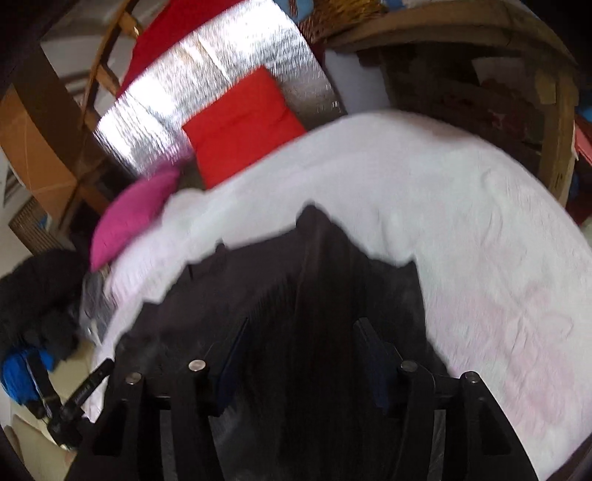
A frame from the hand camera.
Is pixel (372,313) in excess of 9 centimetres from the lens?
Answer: yes
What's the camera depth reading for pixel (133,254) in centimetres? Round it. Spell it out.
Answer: sixty-three centimetres
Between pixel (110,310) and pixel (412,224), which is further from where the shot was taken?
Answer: pixel (110,310)
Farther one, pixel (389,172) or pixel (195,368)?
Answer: pixel (389,172)
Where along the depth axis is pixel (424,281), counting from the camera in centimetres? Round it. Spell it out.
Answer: twenty centimetres
